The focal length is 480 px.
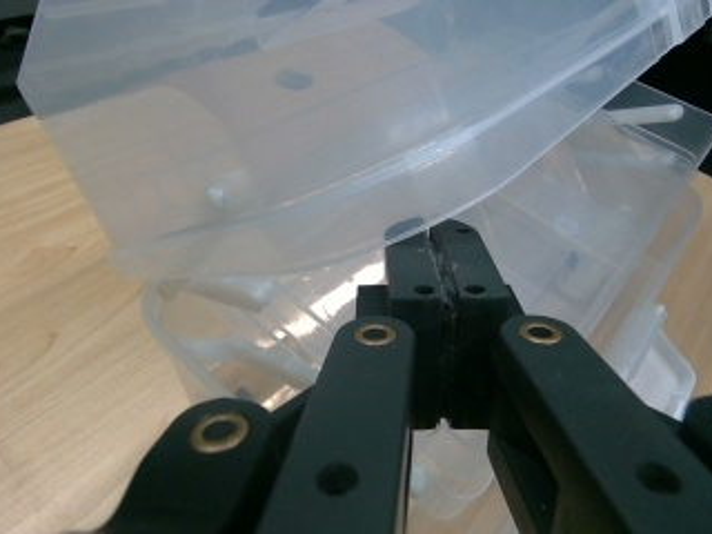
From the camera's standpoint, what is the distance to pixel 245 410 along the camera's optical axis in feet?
0.213

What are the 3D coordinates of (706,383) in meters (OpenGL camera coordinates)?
(0.257, -0.086, -0.333)

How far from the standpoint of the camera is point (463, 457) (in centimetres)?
28.2

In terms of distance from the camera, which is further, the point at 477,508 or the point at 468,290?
the point at 477,508

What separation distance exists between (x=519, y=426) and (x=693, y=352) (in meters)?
0.366

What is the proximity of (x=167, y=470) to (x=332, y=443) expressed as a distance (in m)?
0.019

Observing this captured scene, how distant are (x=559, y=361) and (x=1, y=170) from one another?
485 mm

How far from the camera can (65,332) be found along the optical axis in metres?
0.321

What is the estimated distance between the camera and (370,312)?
96 mm

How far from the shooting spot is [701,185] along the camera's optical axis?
510 millimetres

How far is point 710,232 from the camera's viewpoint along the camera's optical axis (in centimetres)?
45.5

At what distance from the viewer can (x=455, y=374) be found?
0.087 meters

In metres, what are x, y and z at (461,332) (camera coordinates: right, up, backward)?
(0.019, -0.012, -0.085)

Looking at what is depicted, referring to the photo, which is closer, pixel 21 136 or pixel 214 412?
pixel 214 412

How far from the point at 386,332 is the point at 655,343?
241mm

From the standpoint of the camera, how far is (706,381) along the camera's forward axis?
0.334 meters

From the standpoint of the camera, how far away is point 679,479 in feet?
0.155

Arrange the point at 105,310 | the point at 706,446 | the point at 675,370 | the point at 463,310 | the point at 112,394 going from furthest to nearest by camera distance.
1. the point at 105,310
2. the point at 112,394
3. the point at 675,370
4. the point at 463,310
5. the point at 706,446

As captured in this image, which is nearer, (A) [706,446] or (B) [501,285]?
(A) [706,446]

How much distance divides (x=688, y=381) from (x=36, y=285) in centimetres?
41.3

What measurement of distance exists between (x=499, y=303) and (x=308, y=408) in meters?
0.040

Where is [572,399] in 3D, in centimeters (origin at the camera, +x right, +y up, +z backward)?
(2.8, -1.7, -6.0)

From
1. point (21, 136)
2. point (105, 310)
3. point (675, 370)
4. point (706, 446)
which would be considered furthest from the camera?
point (21, 136)
